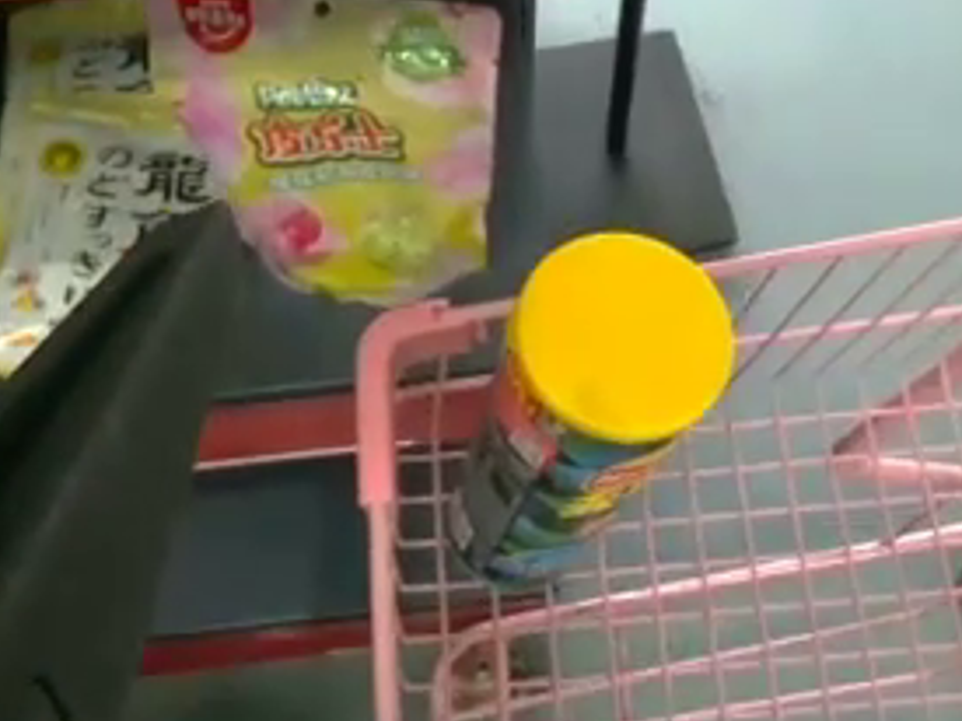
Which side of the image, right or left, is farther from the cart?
Left.

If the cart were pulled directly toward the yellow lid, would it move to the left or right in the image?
Left.

